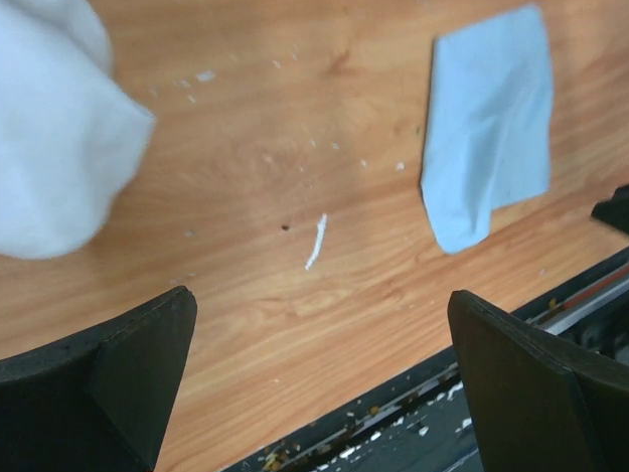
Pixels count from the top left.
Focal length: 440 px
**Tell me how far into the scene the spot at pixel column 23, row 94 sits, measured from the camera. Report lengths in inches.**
6.2 inches.

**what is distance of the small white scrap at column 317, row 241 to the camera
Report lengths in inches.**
10.1 inches.

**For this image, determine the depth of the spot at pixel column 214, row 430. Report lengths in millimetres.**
247 millimetres.

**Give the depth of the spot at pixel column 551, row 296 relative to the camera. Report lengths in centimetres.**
35.6 centimetres.

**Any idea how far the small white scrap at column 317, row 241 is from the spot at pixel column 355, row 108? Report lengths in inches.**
3.2 inches.

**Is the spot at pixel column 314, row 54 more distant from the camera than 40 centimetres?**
No.

